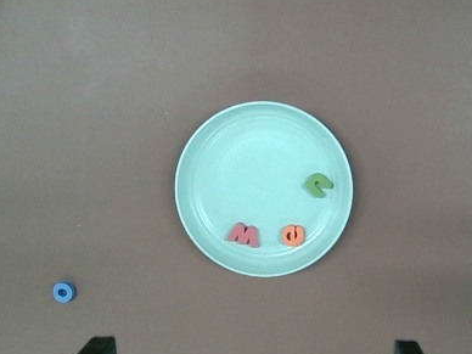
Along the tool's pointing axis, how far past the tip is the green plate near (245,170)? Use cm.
38.2 cm.
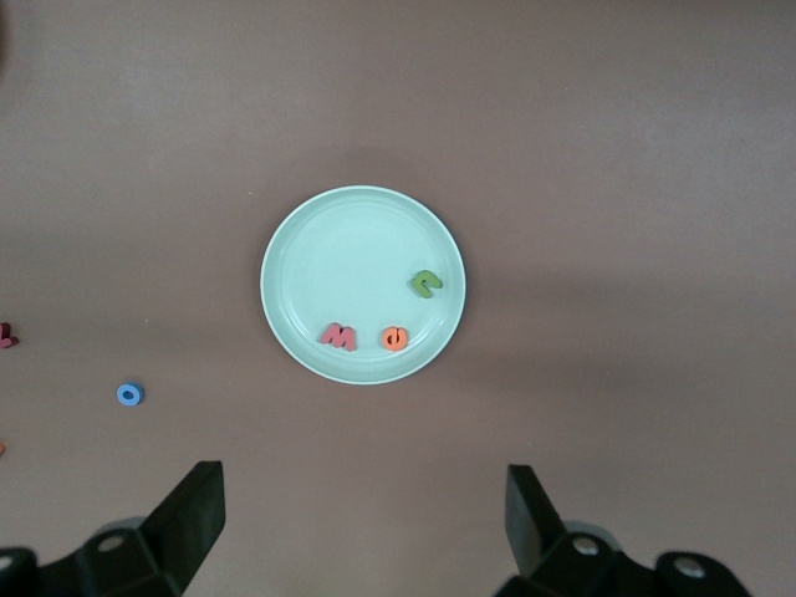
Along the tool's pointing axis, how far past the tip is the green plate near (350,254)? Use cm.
32.3 cm.
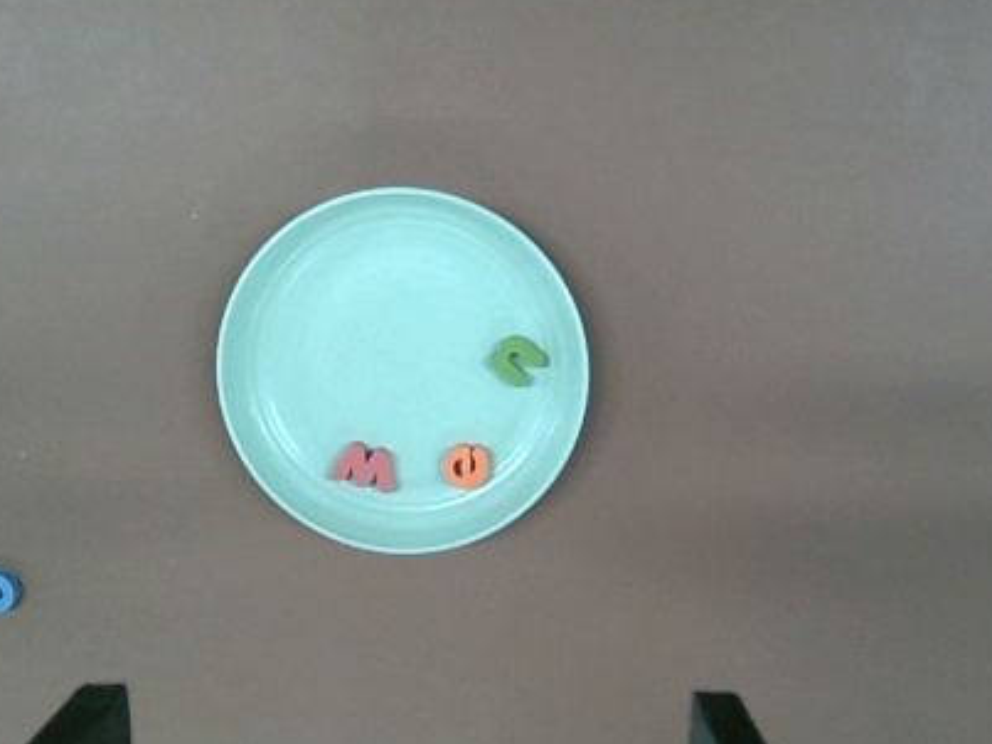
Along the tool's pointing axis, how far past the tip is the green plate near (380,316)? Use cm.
36.3 cm.
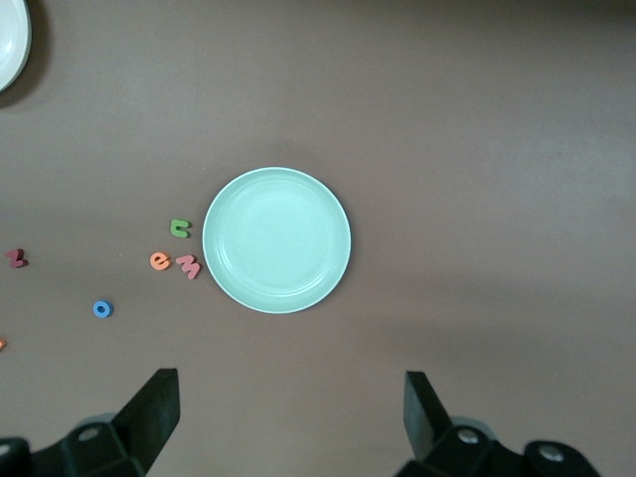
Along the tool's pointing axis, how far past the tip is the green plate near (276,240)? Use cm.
37.4 cm.
